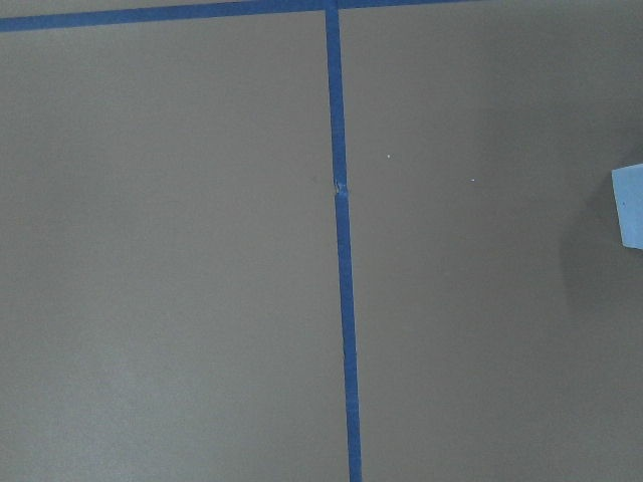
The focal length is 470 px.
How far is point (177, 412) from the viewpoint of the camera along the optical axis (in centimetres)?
37.5

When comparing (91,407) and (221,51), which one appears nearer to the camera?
(221,51)

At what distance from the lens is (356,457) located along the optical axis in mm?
374

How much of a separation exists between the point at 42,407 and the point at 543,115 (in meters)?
0.45

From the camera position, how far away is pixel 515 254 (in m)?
0.36

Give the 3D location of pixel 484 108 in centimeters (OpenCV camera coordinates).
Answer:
(12.1, -10.0, 34.8)

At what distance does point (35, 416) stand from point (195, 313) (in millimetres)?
158

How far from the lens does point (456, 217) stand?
356mm

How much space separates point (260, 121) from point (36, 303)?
0.747 ft

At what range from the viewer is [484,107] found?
34.8 centimetres

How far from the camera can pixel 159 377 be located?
14.64 inches

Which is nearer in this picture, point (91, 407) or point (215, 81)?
point (215, 81)

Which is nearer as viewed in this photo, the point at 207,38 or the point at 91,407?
the point at 207,38

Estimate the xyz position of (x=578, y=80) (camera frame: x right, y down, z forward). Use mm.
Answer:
(189, -121, 344)

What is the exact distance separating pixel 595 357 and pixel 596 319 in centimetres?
3.1

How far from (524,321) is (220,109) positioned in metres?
0.28

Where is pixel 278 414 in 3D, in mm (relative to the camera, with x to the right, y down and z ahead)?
(-34, 136, 374)

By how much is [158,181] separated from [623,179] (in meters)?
0.34

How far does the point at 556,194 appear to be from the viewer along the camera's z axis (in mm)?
353

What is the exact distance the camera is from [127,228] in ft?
1.18

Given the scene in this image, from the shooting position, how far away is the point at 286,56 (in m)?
0.35
